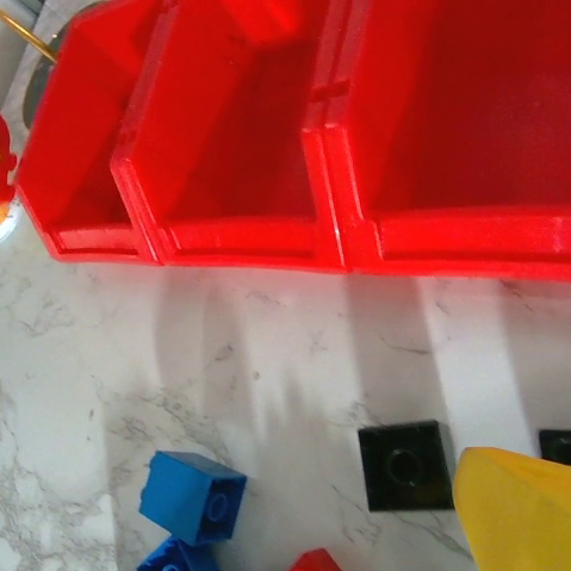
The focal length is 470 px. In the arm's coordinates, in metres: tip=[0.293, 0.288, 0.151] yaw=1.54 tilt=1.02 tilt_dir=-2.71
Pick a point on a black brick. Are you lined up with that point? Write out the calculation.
Black brick: at (405, 465)
Going straight down, the gripper lands at: (403, 487)
Offset right in the image ≈ 0.003 m
Offset up in the image ≈ 0.007 m
Image right, in the arm's axes = (cos(yaw), sin(yaw)) = (cos(1.54), sin(1.54)) = (0.031, 1.000)
Image up, in the arm's axes = (-sin(yaw), cos(yaw)) = (-1.000, 0.031)
Move = offset right × image right + offset up × image up = 0.003 × (0.031, 1.000) + 0.007 × (-1.000, 0.031) = (-0.007, 0.003) m
New position = tip + move = (0.293, 0.288) + (-0.007, 0.003) = (0.286, 0.291) m
Length of the move = √((-0.007)² + 0.003²) = 0.008 m
Lined up (within 0.02 m)? 0.008 < 0.02, so yes
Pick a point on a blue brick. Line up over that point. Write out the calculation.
Blue brick: at (192, 494)
Going straight down, the gripper lands at: (403, 487)
Offset right in the image ≈ -0.095 m
Offset up in the image ≈ -0.002 m
Image right, in the arm's axes = (cos(yaw), sin(yaw)) = (cos(1.54), sin(1.54)) = (0.031, 1.000)
Image up, in the arm's axes = (-sin(yaw), cos(yaw)) = (-1.000, 0.031)
Move = offset right × image right + offset up × image up = -0.095 × (0.031, 1.000) + (-0.002) × (-1.000, 0.031) = (-0.001, -0.095) m
New position = tip + move = (0.293, 0.288) + (-0.001, -0.095) = (0.292, 0.193) m
Length of the move = √((-0.001)² + (-0.095)²) = 0.095 m
Lined up before the move (within 0.02 m)? 0.095 ≥ 0.02, so no
